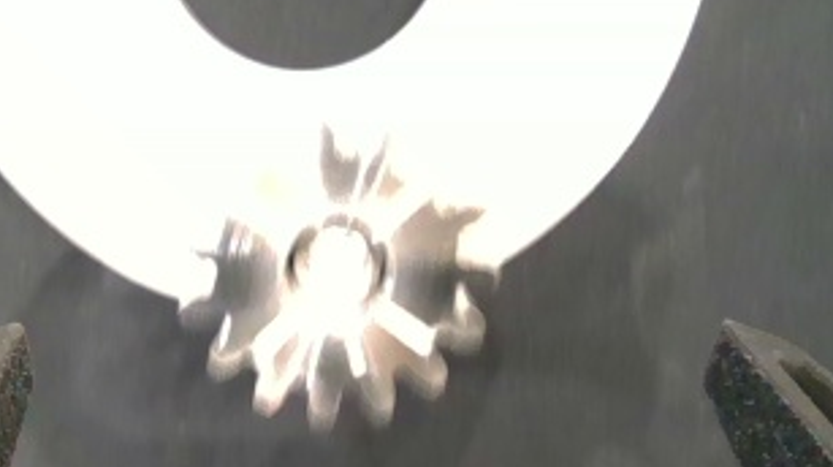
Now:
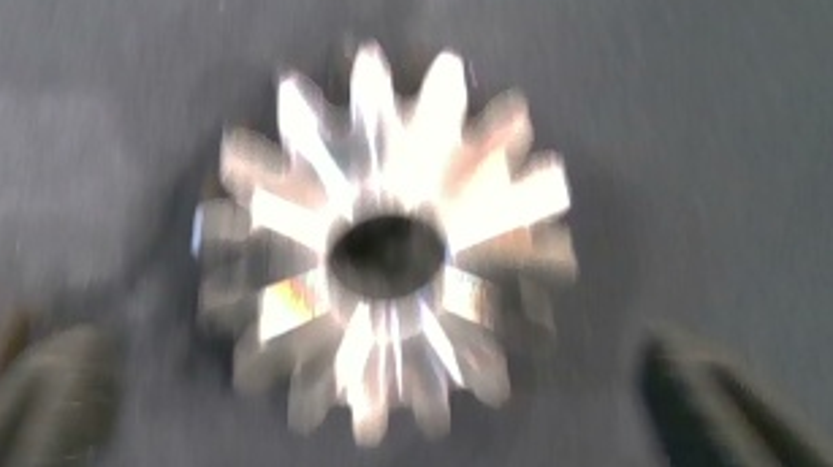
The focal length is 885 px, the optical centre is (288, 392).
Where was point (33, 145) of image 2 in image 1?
[534, 449]
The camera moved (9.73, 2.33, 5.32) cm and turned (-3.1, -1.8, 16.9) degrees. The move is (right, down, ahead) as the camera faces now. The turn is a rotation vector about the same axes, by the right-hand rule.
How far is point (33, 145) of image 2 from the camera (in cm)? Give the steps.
Same point in image 1: (534, 449)
Lens distortion: small
Corrected for the turn = (534, 449) rotated by (3.1, 1.8, -16.9) degrees = (563, 323)
Shift in x = 563 − 33 = 530 px
Pixels from centre = 563 − 288 = 275 px
Depth = (focal length × move right − pixels from centre × move ahead) ÷ shift = (885 × 9.73 − 275 × 5.32) ÷ 530 = (8611.05 − 1463) ÷ 530 = 7148.05 ÷ 530 = 13.5 cm
